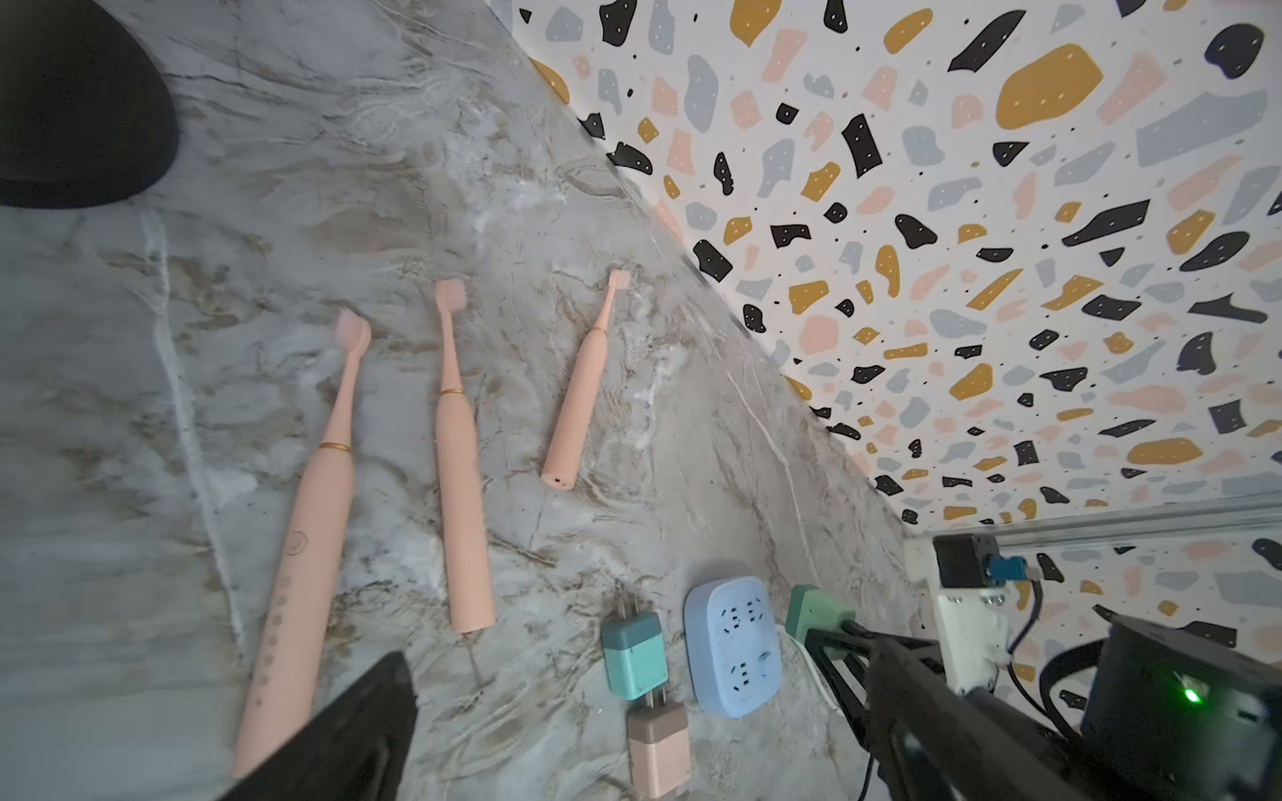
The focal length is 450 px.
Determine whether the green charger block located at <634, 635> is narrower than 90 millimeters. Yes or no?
Yes

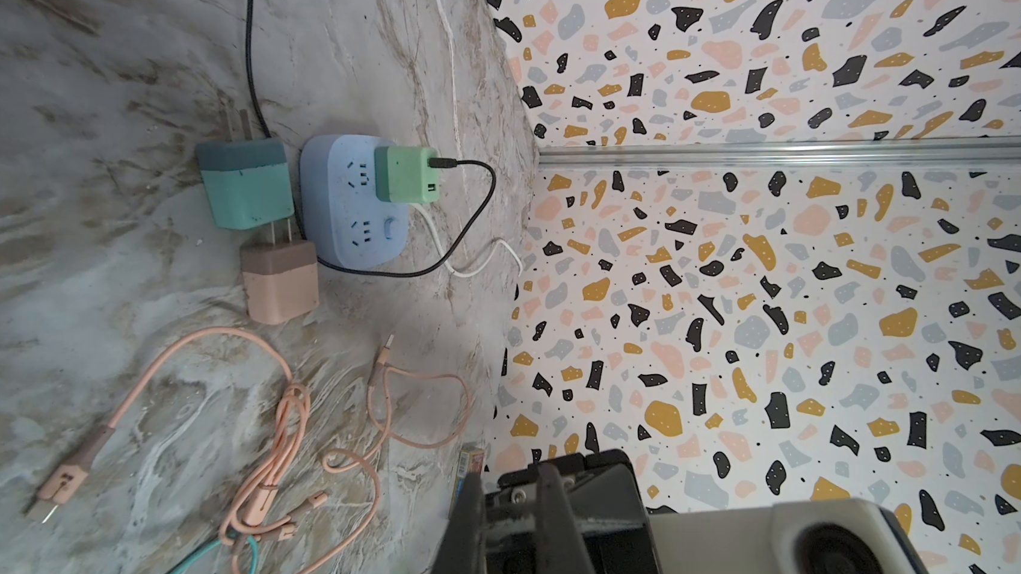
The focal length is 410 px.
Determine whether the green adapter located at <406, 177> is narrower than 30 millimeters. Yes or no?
No

